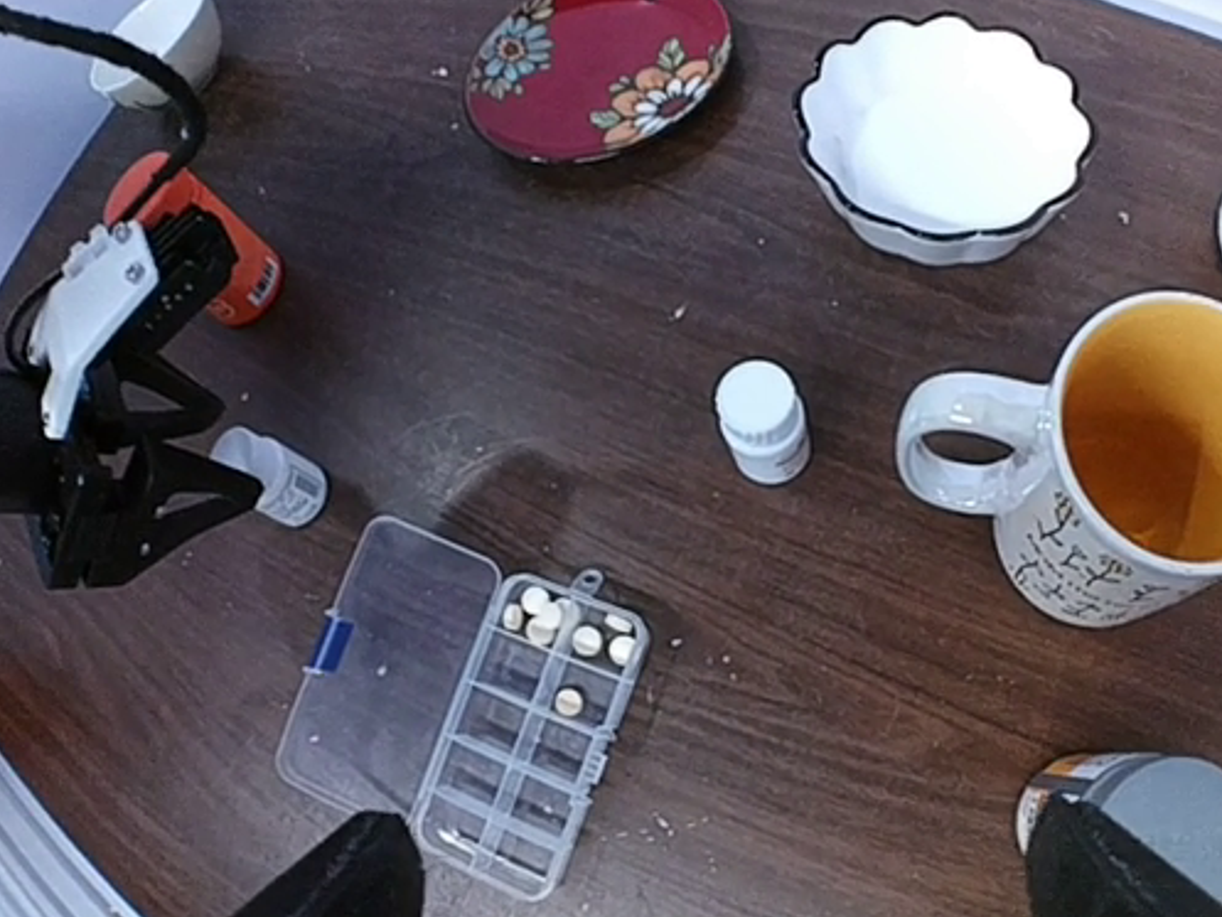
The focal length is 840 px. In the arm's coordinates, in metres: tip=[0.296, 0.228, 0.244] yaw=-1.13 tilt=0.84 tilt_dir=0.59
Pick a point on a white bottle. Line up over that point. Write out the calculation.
White bottle: pixel (760, 411)
Where the gripper would land: (819, 789)
Offset right in the picture ≈ -0.012 m
Offset up in the picture ≈ 0.135 m
Picture right, in the arm's axes = (cos(yaw), sin(yaw)) = (cos(-1.13), sin(-1.13)) = (0.427, -0.904)
Picture up, in the arm's axes = (-sin(yaw), cos(yaw)) = (0.904, 0.427)
Move = offset right × picture right + offset up × picture up = -0.012 × (0.427, -0.904) + 0.135 × (0.904, 0.427) = (0.117, 0.068) m
New position = tip + move = (0.296, 0.228) + (0.117, 0.068) = (0.413, 0.296) m
Distance to move = √(0.117² + 0.068²) = 0.135 m
Lined up before the move (within 0.02 m)? 0.135 ≥ 0.02, so no
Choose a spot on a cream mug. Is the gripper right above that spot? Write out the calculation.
Cream mug: pixel (1159, 470)
Where the gripper would land: (819, 789)
Offset right in the picture ≈ 0.147 m
Offset up in the picture ≈ 0.112 m
Picture right, in the arm's axes = (cos(yaw), sin(yaw)) = (cos(-1.13), sin(-1.13)) = (0.427, -0.904)
Picture up, in the arm's axes = (-sin(yaw), cos(yaw)) = (0.904, 0.427)
Move = offset right × picture right + offset up × picture up = 0.147 × (0.427, -0.904) + 0.112 × (0.904, 0.427) = (0.164, -0.085) m
New position = tip + move = (0.296, 0.228) + (0.164, -0.085) = (0.460, 0.143) m
Distance to move = √(0.164² + (-0.085)²) = 0.185 m
Lined up (within 0.02 m)? 0.185 ≥ 0.02, so no
